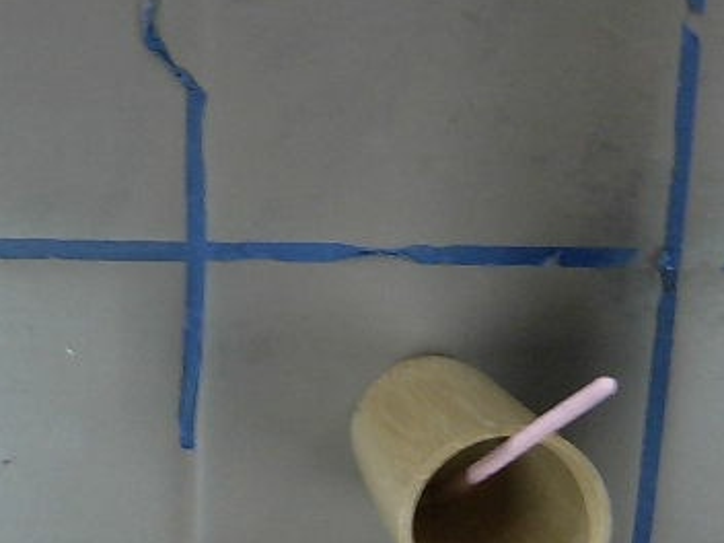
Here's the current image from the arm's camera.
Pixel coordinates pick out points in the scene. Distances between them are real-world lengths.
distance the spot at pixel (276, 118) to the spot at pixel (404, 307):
0.112 metres
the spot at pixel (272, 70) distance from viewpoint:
0.454 metres
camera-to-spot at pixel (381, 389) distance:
0.462 metres
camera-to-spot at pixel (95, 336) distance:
0.459 metres
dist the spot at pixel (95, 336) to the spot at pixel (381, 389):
0.143 metres
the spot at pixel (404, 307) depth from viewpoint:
0.477 metres
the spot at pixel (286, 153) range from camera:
0.460 metres
